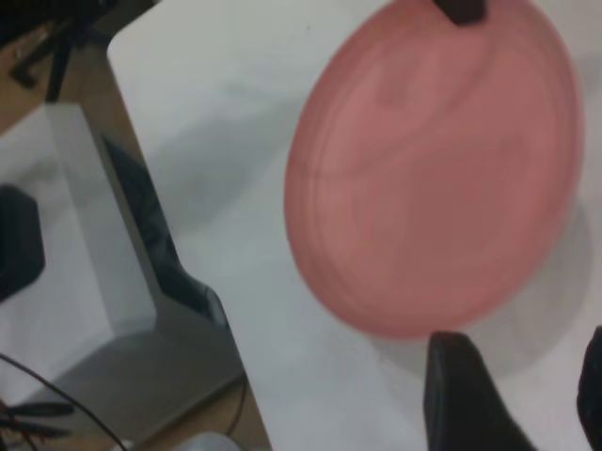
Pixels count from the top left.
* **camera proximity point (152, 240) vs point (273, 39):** point (273, 39)
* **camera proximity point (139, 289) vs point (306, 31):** point (306, 31)
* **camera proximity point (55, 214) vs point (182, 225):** point (182, 225)
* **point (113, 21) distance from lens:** 189 cm
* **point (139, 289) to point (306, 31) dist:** 64 cm
